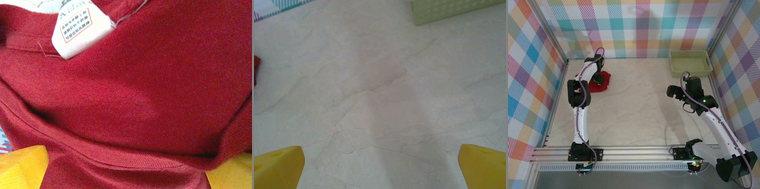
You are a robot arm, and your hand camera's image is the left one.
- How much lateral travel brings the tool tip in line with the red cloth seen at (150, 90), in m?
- Right: 0.014 m.
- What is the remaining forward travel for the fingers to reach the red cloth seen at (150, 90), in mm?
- 10 mm.
